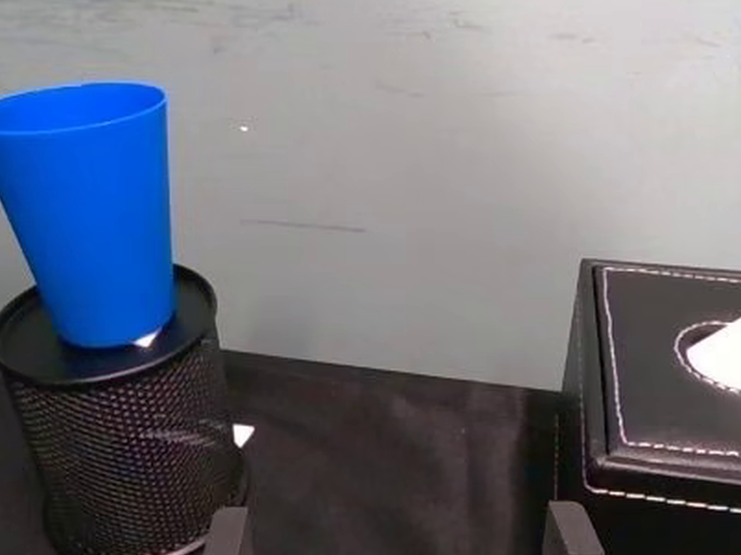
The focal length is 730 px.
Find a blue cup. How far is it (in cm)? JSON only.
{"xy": [89, 211], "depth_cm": 22.4}
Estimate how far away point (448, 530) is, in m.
0.302
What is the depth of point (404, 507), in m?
0.314
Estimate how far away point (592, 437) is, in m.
0.218
